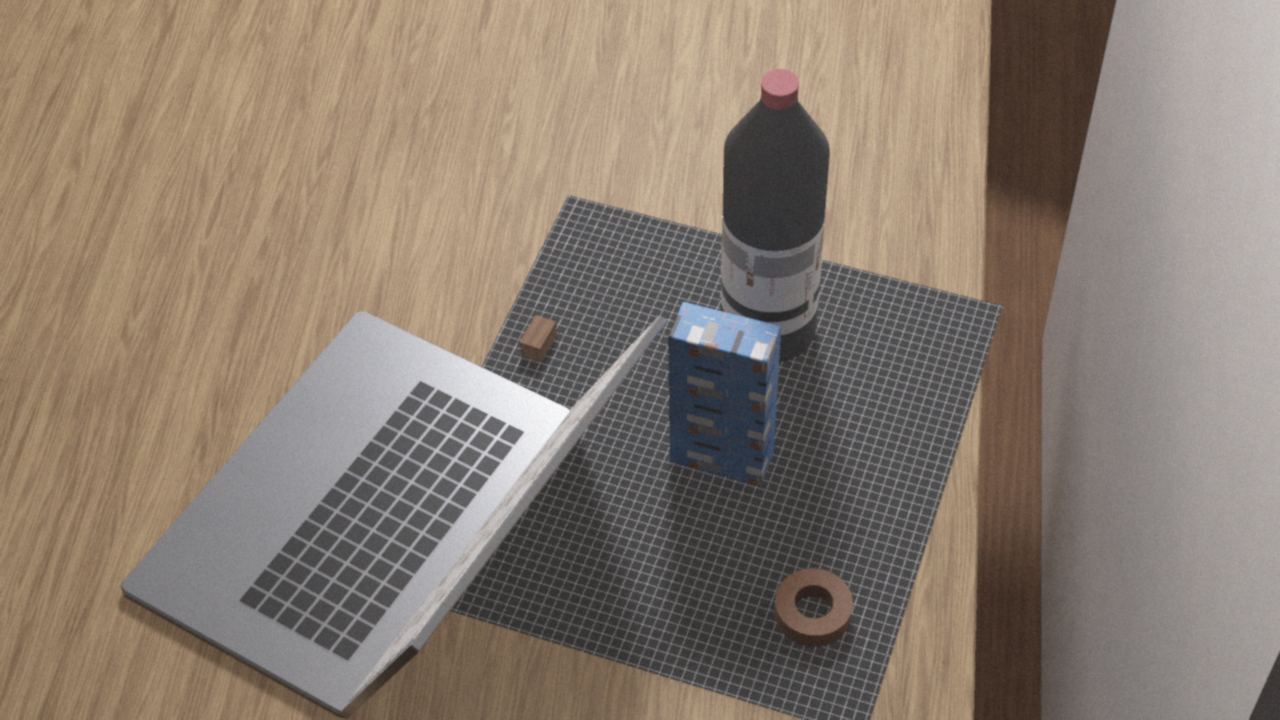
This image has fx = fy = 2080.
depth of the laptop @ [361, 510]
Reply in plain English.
From the lens, the laptop @ [361, 510] is about 1.77 m away.
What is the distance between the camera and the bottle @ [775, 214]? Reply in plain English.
The bottle @ [775, 214] has a depth from the camera of 1.71 m.
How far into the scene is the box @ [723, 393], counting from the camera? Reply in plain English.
The camera sees the box @ [723, 393] at a depth of 1.70 m.
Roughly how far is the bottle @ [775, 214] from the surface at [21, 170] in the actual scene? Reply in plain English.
distance from the bottle @ [775, 214] to the surface at [21, 170] is roughly 0.79 m
